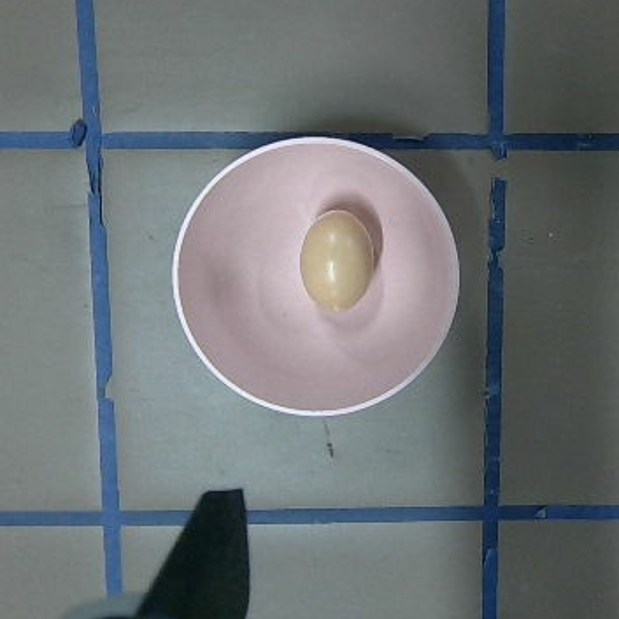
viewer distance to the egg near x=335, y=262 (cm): 45.7
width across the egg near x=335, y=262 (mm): 42
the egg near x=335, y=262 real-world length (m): 0.059
